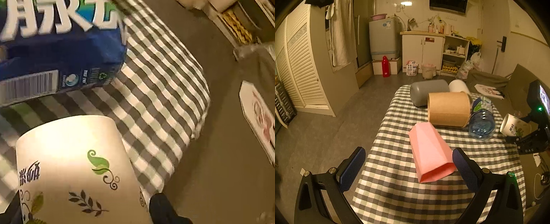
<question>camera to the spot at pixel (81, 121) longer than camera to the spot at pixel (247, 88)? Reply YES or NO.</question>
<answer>NO</answer>
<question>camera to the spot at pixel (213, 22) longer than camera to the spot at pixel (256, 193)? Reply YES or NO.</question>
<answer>YES</answer>
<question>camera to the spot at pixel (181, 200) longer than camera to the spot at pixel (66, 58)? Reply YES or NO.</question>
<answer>YES</answer>
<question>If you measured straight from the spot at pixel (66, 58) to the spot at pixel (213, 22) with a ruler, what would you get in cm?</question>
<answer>184.7 centimetres</answer>
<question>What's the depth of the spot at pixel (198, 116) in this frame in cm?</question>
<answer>23.3 centimetres</answer>
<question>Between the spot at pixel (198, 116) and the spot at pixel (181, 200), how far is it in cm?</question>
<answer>29.1 centimetres</answer>
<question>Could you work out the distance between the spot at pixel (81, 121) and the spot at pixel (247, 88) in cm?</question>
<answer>85.8 centimetres</answer>
